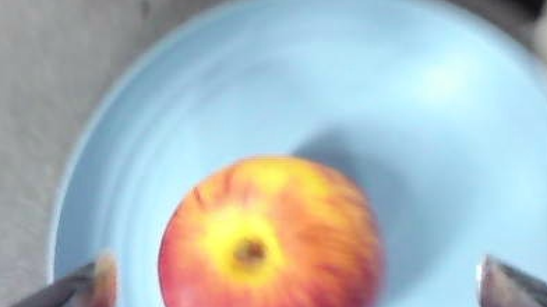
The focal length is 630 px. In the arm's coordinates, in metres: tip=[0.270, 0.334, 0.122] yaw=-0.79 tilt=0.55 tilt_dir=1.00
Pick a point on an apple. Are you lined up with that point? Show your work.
Apple: pixel (268, 258)
Going straight down, the gripper lands at: (318, 269)
Error right in the image ≈ -0.016 m
Error up in the image ≈ 0.003 m
Image right, in the arm's axes = (cos(yaw), sin(yaw)) = (cos(-0.79), sin(-0.79)) = (0.704, -0.710)
Image up, in the arm's axes = (-sin(yaw), cos(yaw)) = (0.710, 0.704)
Move = error right × image right + error up × image up = -0.016 × (0.704, -0.710) + 0.003 × (0.710, 0.704) = (-0.009, 0.013) m
Goal = tip + move = (0.270, 0.334) + (-0.009, 0.013) = (0.261, 0.347) m
Distance to move = √((-0.009)² + 0.013²) = 0.016 m
Lined up (within 0.02 m)? 0.016 < 0.02, so yes
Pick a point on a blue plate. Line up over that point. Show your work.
Blue plate: pixel (470, 140)
Going straight down, the gripper lands at: (318, 269)
Error right in the image ≈ 0.051 m
Error up in the image ≈ 0.047 m
Image right, in the arm's axes = (cos(yaw), sin(yaw)) = (cos(-0.79), sin(-0.79)) = (0.704, -0.710)
Image up, in the arm's axes = (-sin(yaw), cos(yaw)) = (0.710, 0.704)
Move = error right × image right + error up × image up = 0.051 × (0.704, -0.710) + 0.047 × (0.710, 0.704) = (0.069, -0.003) m
Goal = tip + move = (0.270, 0.334) + (0.069, -0.003) = (0.339, 0.331) m
Distance to move = √(0.069² + (-0.003)²) = 0.069 m
Lined up before moving (within 0.02 m)? 0.069 ≥ 0.02, so no
